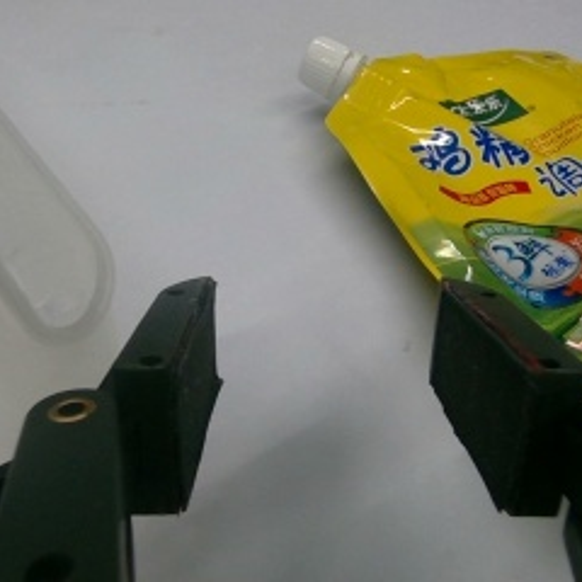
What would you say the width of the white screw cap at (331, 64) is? My estimate is 0.8 in.
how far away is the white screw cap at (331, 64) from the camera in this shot Roughly 7.9 in from the viewpoint.
